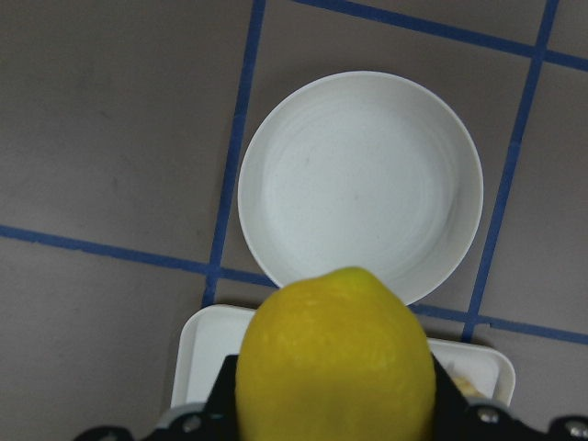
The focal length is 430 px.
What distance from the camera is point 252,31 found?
346 millimetres

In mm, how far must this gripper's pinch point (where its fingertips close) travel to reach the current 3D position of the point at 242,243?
225

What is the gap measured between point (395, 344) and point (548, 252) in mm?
314

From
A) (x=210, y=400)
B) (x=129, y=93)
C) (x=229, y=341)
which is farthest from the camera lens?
(x=229, y=341)

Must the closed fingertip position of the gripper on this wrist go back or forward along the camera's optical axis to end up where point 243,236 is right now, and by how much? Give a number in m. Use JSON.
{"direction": "forward", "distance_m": 0.213}

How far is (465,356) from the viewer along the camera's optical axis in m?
0.392

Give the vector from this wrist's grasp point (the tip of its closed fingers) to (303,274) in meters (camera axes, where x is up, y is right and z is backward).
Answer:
(0.011, -0.005, -0.211)

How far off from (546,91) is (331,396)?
13.59 inches

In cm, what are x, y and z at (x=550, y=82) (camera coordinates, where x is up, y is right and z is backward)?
(11.7, 21.6, -36.0)

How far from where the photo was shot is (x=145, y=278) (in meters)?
0.375

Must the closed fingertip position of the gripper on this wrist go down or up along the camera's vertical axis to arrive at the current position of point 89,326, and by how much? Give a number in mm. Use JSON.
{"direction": "down", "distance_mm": 37}

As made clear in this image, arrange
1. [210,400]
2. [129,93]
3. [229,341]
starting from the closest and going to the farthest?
1. [210,400]
2. [129,93]
3. [229,341]

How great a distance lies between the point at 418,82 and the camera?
0.357m

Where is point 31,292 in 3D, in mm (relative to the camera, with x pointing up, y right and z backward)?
(-63, -232, -374)

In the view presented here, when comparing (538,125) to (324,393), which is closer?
(324,393)

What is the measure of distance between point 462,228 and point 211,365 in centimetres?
25.1

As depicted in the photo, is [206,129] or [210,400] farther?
[206,129]

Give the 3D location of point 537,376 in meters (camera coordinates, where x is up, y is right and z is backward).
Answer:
(-0.147, 0.229, -0.402)

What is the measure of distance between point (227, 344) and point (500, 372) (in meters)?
0.253

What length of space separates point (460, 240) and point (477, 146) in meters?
0.082

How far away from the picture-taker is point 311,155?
36.0 cm

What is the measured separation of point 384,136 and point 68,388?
0.362 m

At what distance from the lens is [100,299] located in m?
0.377

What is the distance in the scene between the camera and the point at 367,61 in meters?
0.353

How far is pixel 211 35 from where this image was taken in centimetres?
34.5

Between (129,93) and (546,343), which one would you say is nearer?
(129,93)

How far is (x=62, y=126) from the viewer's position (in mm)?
353
